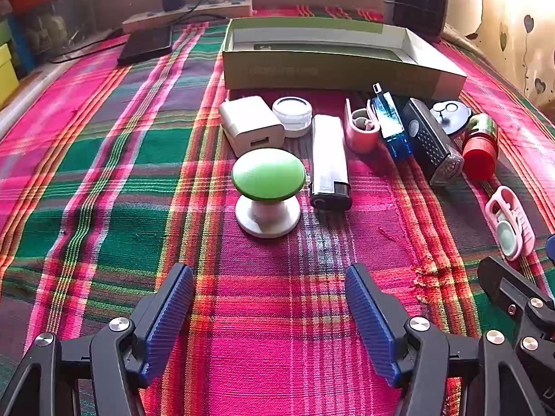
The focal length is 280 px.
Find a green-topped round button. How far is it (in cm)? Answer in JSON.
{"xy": [264, 174], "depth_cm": 12.4}
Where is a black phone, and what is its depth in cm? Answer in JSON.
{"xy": [151, 43], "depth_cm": 32.6}
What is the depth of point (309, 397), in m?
0.09
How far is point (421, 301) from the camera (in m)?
0.11
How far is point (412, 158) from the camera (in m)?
0.18
